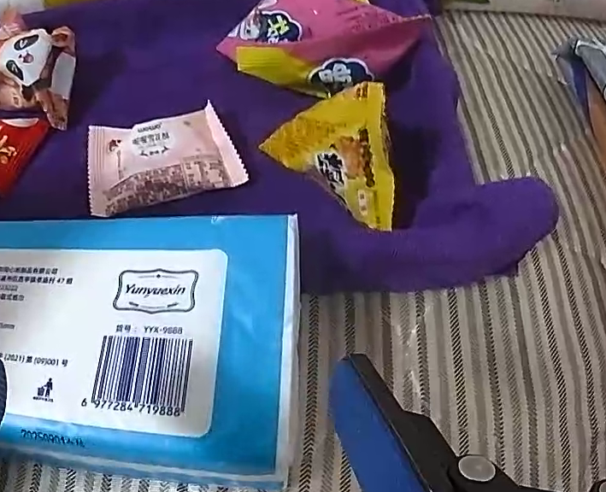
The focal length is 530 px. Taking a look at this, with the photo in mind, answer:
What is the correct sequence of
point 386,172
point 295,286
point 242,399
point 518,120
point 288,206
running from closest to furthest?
point 242,399
point 295,286
point 386,172
point 288,206
point 518,120

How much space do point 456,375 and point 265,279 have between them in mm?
101

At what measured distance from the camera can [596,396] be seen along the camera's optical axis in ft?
0.670

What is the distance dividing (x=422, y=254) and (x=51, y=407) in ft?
0.481

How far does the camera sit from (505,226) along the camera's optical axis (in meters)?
0.203

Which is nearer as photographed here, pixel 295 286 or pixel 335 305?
pixel 295 286

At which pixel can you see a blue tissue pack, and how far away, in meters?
(106, 325), 0.161 meters

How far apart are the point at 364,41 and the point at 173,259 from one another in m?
0.159

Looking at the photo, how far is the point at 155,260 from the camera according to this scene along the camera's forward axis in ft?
0.571

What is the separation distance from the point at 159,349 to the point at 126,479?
0.073 m

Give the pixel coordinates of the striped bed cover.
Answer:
[456,342]

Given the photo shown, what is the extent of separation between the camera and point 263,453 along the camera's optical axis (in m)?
0.144

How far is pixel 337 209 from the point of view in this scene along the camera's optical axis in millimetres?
251

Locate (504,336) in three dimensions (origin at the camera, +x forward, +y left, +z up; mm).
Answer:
(223, -92, -40)

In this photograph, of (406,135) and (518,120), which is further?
(518,120)

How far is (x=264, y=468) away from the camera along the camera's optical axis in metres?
0.144

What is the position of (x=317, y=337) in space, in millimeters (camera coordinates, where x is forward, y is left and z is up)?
(224, -7, -39)

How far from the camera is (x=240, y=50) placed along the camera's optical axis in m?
0.266

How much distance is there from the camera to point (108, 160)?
0.841 feet
